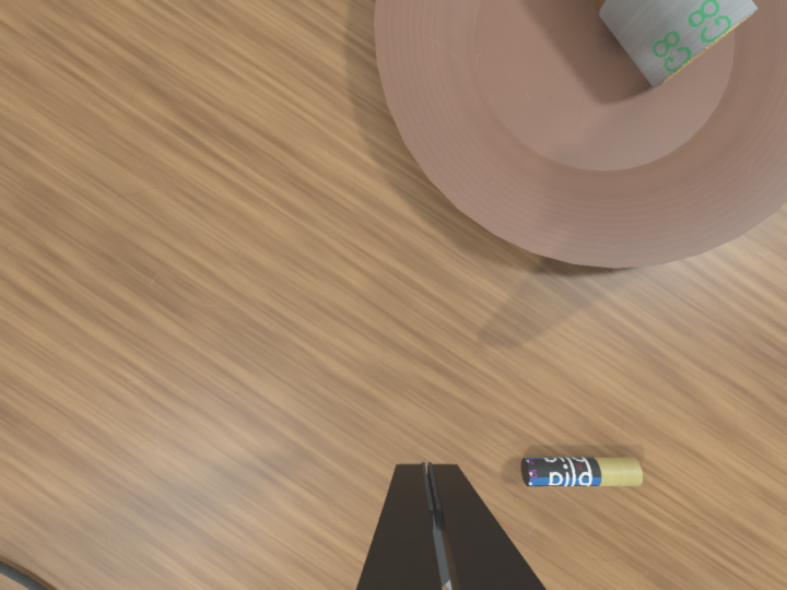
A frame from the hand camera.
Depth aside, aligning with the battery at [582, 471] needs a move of 2.5 inches to the right and 0.8 inches down.
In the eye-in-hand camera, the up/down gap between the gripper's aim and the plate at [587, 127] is 4.5 inches up.
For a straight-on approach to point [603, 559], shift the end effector 3.1 inches to the right and 2.5 inches down.
